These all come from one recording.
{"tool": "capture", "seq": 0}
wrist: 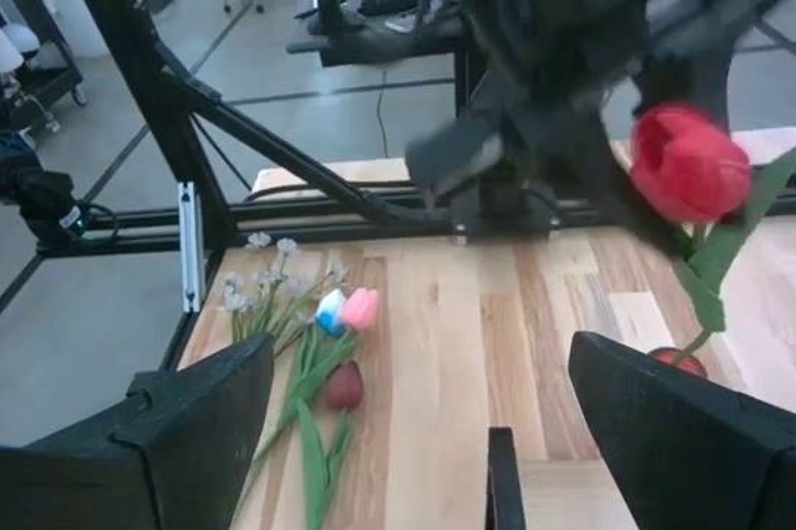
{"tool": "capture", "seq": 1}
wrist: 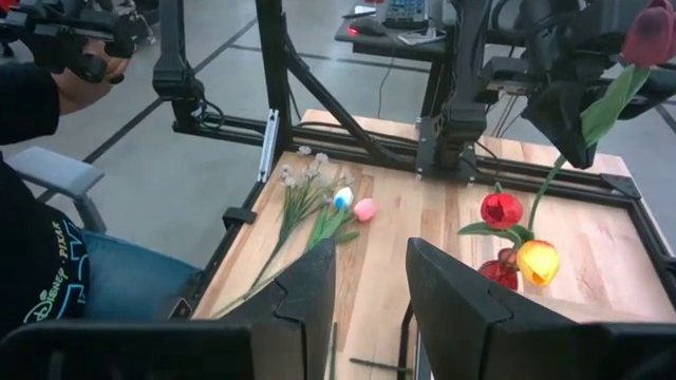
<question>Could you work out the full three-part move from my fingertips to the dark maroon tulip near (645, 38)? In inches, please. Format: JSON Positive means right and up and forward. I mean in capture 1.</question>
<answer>{"right_in": 8.6, "up_in": 2.9, "forward_in": 7.2}</answer>
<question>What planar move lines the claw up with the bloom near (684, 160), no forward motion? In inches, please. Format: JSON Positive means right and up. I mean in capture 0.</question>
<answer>{"right_in": 4.2, "up_in": 1.2}</answer>
